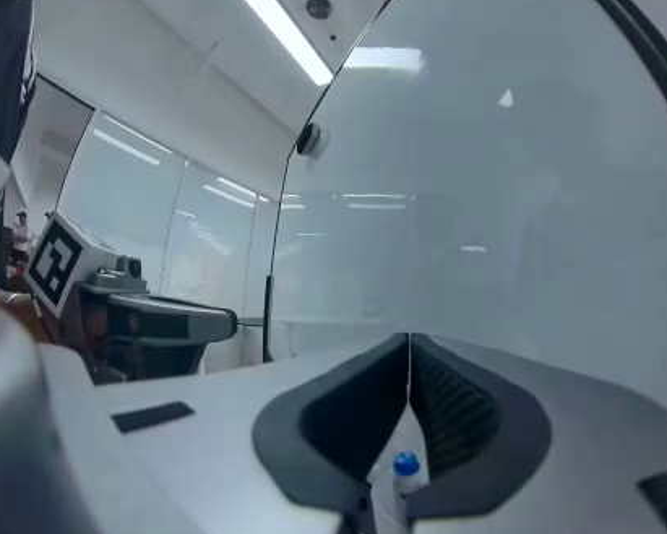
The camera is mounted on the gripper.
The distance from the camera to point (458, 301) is 17.7 cm.
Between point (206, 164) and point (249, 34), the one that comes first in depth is point (249, 34).
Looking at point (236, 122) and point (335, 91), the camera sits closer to point (335, 91).
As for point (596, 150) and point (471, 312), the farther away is point (471, 312).
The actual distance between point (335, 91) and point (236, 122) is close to 269.3 cm.
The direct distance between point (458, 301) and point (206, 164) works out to 304.2 cm.
